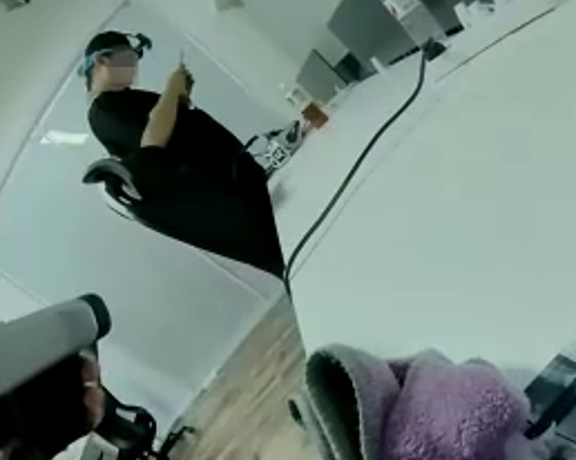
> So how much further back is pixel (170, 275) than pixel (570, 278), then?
270 centimetres.
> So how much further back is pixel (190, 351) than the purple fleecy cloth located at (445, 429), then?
286 centimetres.
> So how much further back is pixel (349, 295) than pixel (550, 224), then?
11 centimetres.
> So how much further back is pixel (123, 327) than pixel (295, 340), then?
71 centimetres.
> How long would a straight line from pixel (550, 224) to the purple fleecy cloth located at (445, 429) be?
12 centimetres.
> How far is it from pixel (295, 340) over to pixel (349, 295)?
199 centimetres.
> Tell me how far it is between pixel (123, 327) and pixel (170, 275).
63 centimetres.
